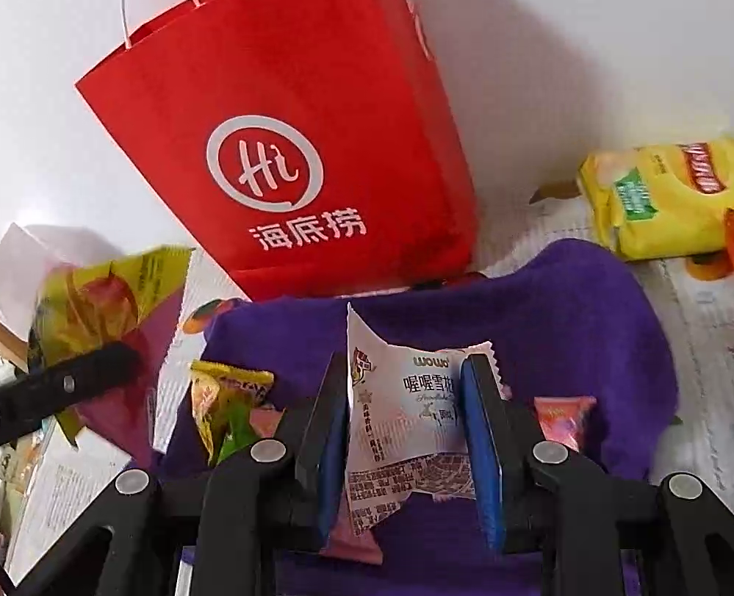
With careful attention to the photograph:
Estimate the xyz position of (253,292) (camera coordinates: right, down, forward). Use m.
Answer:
(-0.111, -0.004, 0.430)

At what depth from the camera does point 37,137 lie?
0.45 m

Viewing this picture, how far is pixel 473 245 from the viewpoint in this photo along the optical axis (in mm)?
360

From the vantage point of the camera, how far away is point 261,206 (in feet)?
1.06

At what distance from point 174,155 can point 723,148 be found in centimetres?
43.5

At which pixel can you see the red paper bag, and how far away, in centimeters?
(283, 132), 26.7 centimeters

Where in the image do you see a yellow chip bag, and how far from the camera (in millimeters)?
[672, 198], 276 millimeters

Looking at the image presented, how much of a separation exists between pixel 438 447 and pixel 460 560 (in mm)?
169

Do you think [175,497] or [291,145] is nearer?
[175,497]

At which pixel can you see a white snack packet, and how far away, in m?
[402, 413], 0.110 m

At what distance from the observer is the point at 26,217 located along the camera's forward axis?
1.916 feet

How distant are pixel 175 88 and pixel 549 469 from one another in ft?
0.93

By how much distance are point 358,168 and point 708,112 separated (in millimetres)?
331

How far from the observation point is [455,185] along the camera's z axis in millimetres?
326

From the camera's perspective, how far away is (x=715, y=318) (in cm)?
25.3

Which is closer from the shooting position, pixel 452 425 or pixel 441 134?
pixel 452 425

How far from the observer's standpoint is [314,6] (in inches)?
7.85

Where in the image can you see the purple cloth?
[547,336]

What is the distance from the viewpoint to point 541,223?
37.7cm

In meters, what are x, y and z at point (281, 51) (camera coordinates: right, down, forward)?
(-0.051, -0.135, 0.222)

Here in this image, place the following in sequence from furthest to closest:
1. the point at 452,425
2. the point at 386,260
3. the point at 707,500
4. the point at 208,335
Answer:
the point at 208,335, the point at 386,260, the point at 452,425, the point at 707,500
